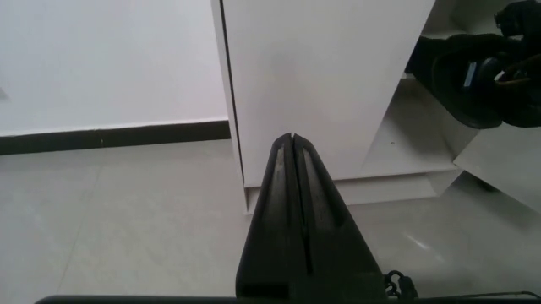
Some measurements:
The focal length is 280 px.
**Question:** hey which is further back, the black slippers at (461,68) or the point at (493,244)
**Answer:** the point at (493,244)

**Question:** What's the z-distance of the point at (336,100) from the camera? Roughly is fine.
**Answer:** 427 mm

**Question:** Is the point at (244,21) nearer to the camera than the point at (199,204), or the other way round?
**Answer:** the point at (244,21)

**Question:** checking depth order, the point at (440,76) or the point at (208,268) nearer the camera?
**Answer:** the point at (440,76)

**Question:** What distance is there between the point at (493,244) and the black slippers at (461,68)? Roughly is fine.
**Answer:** 531 mm

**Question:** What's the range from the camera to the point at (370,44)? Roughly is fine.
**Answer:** 358 mm

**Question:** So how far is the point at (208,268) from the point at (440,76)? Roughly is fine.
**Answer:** 604 mm

